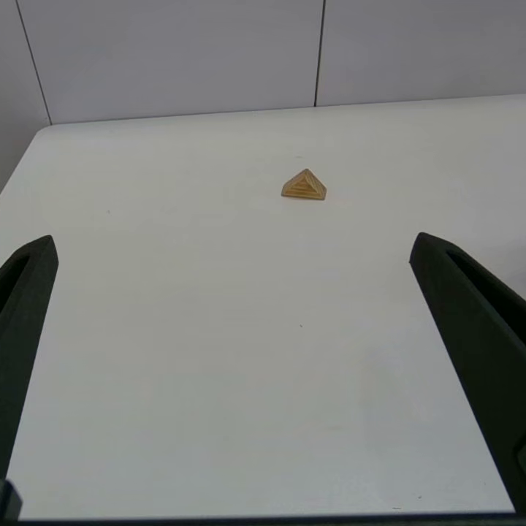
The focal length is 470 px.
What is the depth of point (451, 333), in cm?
10.7
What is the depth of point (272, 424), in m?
0.316
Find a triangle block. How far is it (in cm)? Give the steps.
Pixel: (305, 187)
Edge pixels: (286, 182), (323, 185)
Size in the image = √((323 - 286)² + (185 - 182)²) = 37 px
Actual size ≈ 4.0 cm
Depth = focal length × actual size / size in the image = 470 × 4.0 / 37 = 50.8 cm
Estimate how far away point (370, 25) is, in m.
0.632
